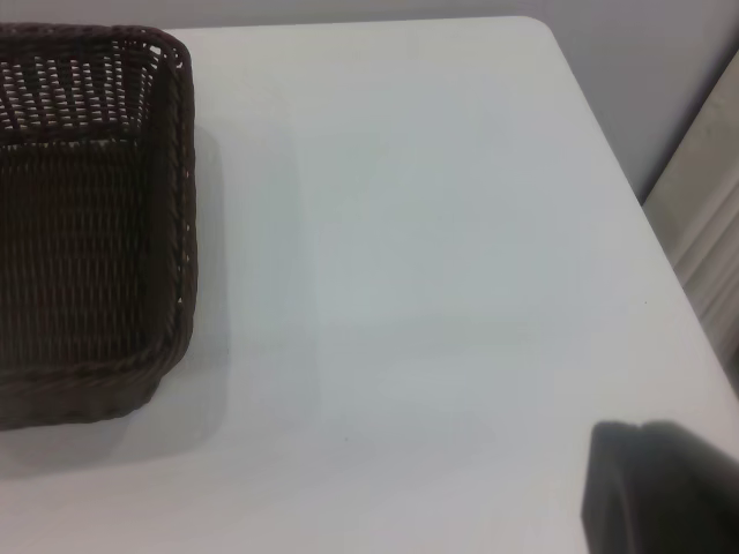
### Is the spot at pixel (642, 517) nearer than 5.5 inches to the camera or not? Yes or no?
yes

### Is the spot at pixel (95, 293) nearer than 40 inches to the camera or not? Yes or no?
yes

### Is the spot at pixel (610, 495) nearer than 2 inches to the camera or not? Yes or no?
no

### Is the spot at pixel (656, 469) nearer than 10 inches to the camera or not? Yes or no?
yes

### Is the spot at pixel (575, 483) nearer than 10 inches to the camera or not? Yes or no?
no

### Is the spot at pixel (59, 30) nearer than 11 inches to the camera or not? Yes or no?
no

